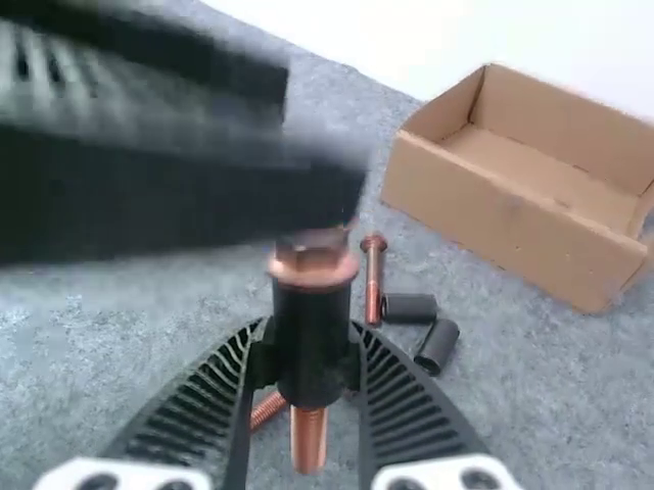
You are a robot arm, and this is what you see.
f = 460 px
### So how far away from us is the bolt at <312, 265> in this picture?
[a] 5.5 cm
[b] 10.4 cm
b

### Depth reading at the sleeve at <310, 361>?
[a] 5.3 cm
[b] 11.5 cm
b

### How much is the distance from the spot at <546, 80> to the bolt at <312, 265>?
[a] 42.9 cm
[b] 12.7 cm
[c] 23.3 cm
a

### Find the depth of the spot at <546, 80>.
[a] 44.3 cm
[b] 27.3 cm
a

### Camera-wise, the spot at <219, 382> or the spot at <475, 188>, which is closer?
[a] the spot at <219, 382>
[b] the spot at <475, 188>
a

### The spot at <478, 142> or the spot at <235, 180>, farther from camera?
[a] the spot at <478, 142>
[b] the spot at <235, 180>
a

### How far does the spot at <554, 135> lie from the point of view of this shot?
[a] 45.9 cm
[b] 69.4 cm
a

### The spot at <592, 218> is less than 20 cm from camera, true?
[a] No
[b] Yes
a

